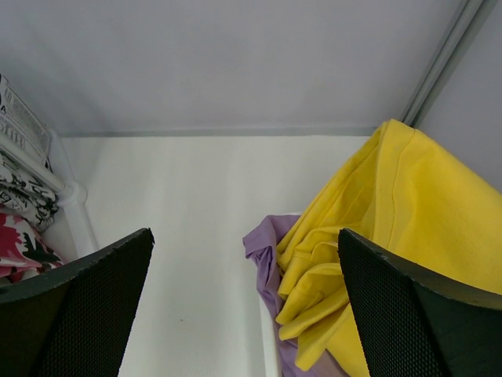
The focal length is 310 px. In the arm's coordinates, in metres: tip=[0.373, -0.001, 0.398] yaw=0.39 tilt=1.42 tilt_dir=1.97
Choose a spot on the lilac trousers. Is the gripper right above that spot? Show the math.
Lilac trousers: at (267, 239)
Where the gripper would land: (259, 312)
Offset right in the picture ≈ 0.011 m
Offset up in the picture ≈ 0.060 m
Picture right, in the arm's axes = (cos(yaw), sin(yaw)) = (cos(0.39), sin(0.39)) = (0.925, 0.380)
Picture up, in the arm's axes = (-sin(yaw), cos(yaw)) = (-0.380, 0.925)
Move = offset right × picture right + offset up × picture up = 0.011 × (0.925, 0.380) + 0.060 × (-0.380, 0.925) = (-0.013, 0.060) m
Target = tip + move = (0.373, -0.001) + (-0.013, 0.060) = (0.360, 0.059) m
Length of the move = √((-0.013)² + 0.060²) = 0.061 m
Lined up (within 0.02 m)? 0.061 ≥ 0.02, so no
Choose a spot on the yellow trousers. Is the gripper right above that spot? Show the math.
Yellow trousers: at (392, 204)
Where the gripper would land: (259, 312)
Offset right in the picture ≈ 0.129 m
Offset up in the picture ≈ 0.078 m
Picture right, in the arm's axes = (cos(yaw), sin(yaw)) = (cos(0.39), sin(0.39)) = (0.925, 0.380)
Picture up, in the arm's axes = (-sin(yaw), cos(yaw)) = (-0.380, 0.925)
Move = offset right × picture right + offset up × picture up = 0.129 × (0.925, 0.380) + 0.078 × (-0.380, 0.925) = (0.090, 0.121) m
Target = tip + move = (0.373, -0.001) + (0.090, 0.121) = (0.463, 0.120) m
Length of the move = √(0.090² + 0.121²) = 0.151 m
Lined up (within 0.02 m)? 0.151 ≥ 0.02, so no
